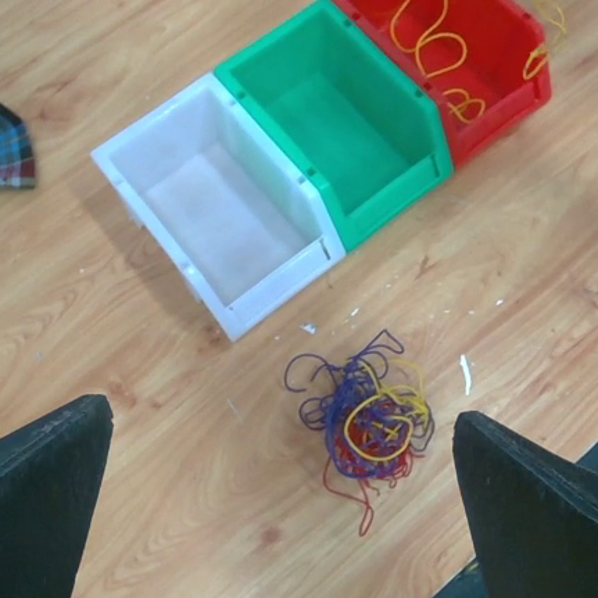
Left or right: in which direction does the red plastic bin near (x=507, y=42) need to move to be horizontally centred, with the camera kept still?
Left.
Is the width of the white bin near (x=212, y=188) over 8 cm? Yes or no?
Yes.
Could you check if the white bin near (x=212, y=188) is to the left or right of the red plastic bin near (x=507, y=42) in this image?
Left.
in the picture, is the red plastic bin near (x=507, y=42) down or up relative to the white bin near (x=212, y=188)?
Up.
